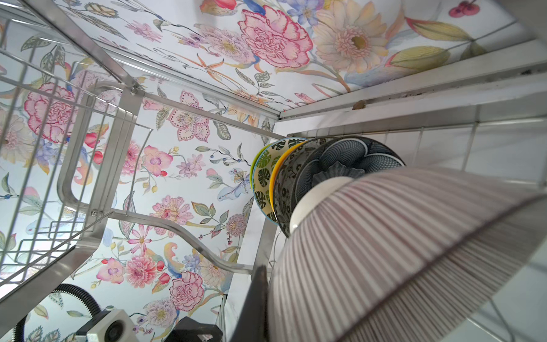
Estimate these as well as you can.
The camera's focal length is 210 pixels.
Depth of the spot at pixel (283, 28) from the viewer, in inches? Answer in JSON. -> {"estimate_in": 11.5}
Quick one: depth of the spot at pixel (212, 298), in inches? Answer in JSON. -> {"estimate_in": 35.0}
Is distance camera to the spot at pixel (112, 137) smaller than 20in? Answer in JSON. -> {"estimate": true}
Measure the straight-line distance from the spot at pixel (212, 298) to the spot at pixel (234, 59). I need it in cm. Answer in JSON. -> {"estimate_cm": 87.4}
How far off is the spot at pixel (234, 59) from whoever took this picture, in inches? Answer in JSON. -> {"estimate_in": 18.0}
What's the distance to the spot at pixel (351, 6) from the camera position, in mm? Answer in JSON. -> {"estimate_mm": 215}
